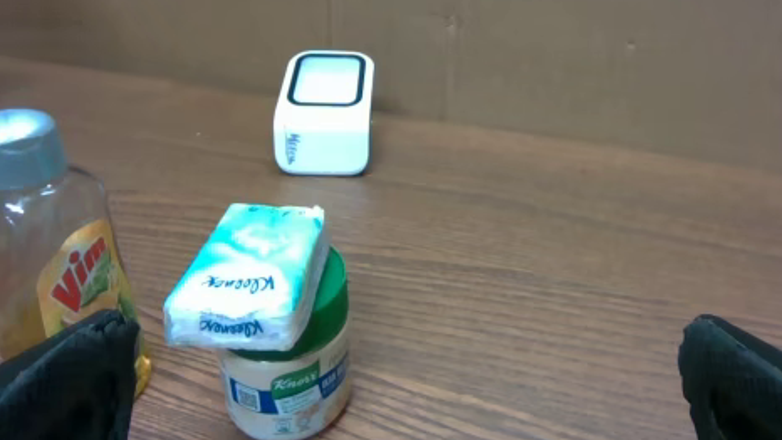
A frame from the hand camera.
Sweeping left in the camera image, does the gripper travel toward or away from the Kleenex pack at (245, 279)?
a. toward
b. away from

a

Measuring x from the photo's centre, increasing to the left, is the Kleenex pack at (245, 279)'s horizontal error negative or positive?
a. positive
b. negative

a

